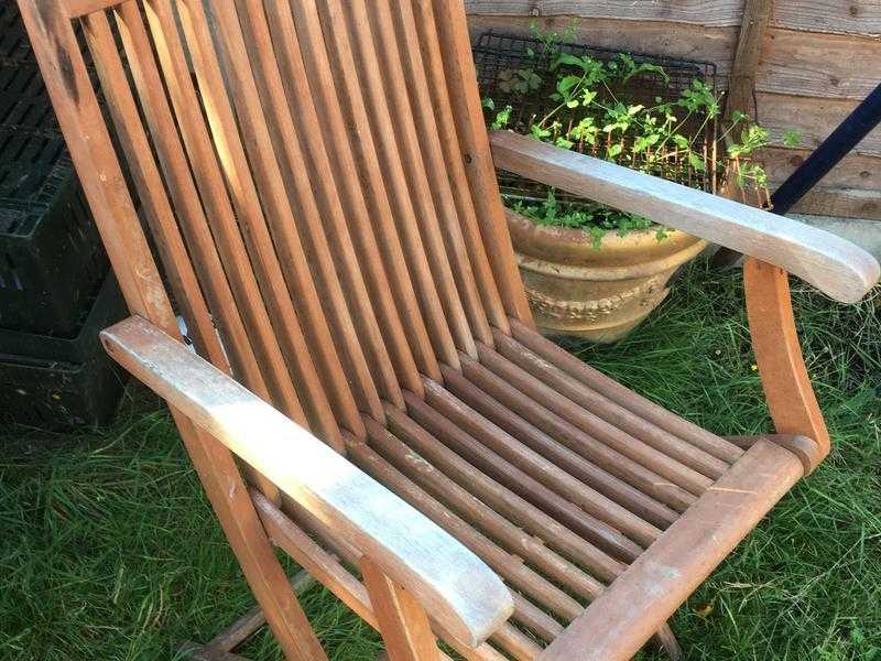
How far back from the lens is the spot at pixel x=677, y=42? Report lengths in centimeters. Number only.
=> 217.4
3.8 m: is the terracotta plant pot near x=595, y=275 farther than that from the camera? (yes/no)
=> no
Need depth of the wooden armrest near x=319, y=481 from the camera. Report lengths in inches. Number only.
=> 51.2
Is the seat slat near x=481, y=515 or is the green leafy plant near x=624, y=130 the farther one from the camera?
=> green leafy plant
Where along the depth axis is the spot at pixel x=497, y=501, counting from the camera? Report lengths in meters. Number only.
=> 1.568
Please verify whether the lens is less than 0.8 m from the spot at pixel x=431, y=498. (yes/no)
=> no
